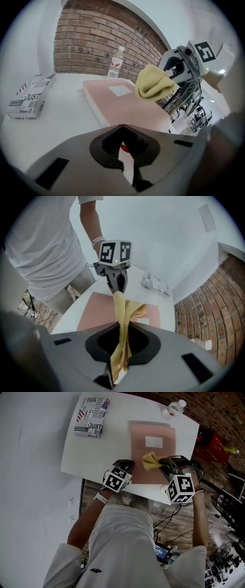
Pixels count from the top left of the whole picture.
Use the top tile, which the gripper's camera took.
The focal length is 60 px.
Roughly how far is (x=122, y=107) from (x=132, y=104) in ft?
0.15

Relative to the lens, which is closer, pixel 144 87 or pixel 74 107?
pixel 144 87

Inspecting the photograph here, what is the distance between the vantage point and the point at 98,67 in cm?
53.6

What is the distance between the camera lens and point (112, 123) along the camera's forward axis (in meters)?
0.11

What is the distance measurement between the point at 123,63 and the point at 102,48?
28.5cm

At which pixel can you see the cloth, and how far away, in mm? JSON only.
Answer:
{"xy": [153, 84], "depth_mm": 94}

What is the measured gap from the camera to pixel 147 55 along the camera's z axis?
687 mm

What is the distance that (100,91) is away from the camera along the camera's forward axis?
0.587 feet

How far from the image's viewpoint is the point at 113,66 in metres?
0.32

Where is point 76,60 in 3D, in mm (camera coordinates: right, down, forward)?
(-406, -326, 395)

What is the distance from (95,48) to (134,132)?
2.104 ft

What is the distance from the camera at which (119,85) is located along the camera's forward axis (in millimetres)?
257

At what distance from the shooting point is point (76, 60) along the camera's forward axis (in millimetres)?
389

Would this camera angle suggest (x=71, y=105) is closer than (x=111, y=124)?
No

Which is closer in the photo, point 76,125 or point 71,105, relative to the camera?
point 76,125

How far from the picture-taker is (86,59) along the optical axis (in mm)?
427

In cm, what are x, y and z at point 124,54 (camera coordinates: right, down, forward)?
(3.3, -47.9, 55.9)

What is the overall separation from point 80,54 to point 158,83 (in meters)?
0.62
